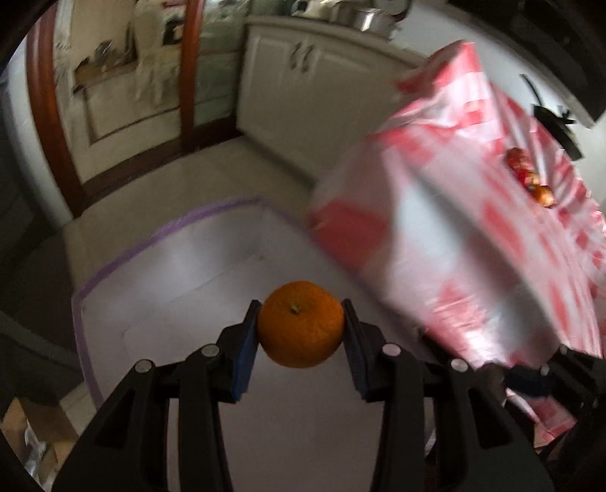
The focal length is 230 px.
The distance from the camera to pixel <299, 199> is 1077 millimeters.
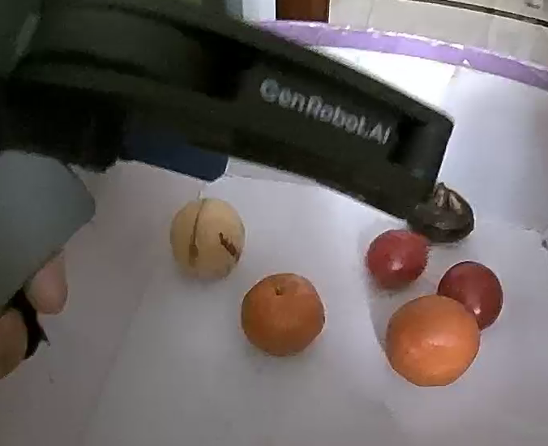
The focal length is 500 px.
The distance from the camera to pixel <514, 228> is 297 millimeters.
